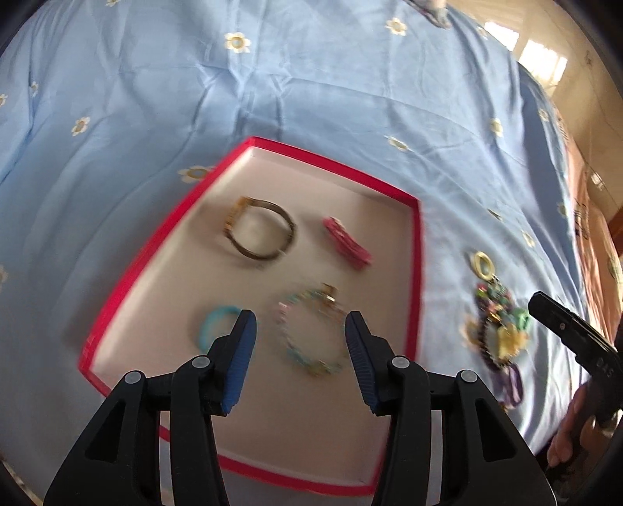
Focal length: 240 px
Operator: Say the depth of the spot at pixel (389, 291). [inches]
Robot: 7.9 inches
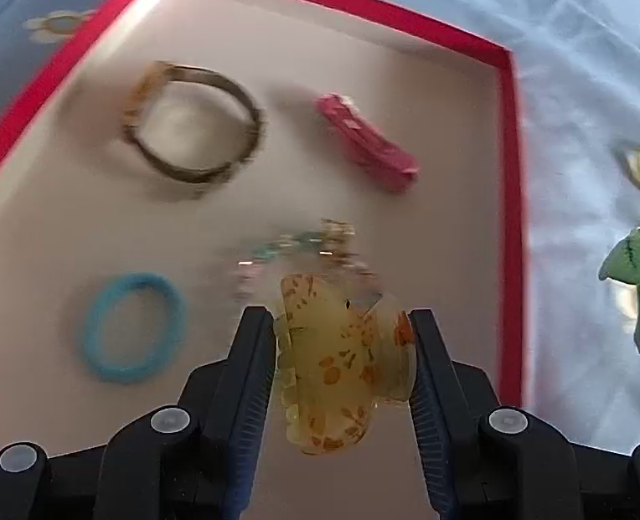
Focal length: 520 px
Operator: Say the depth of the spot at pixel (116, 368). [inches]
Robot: 6.4 inches
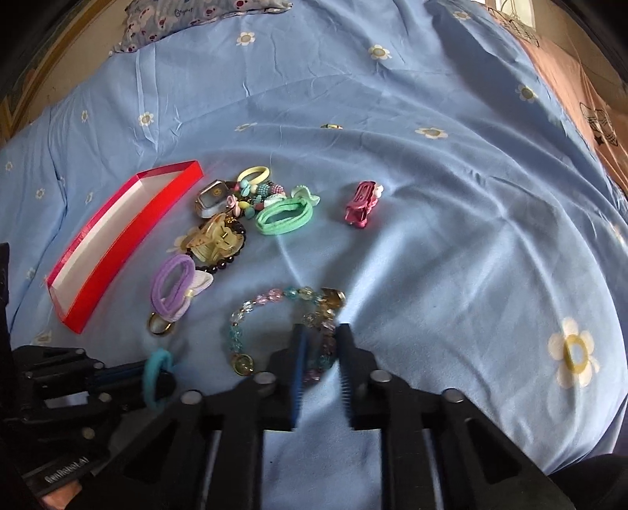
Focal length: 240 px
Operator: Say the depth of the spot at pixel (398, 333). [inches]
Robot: 4.4 inches
